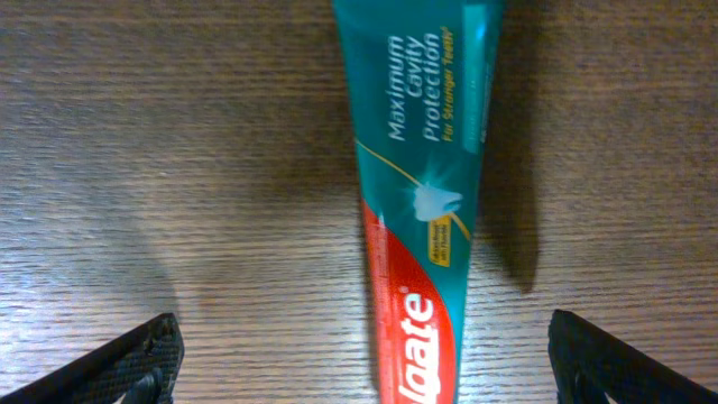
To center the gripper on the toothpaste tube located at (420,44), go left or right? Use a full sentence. Aligning the TCP with the toothpaste tube located at (420,44) requires a shift to the right.
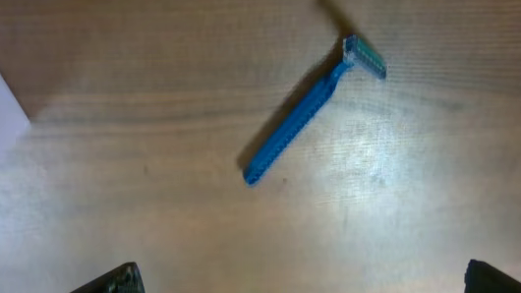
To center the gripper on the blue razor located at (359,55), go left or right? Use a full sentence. Aligning the TCP with the blue razor located at (359,55) requires a shift to the right.
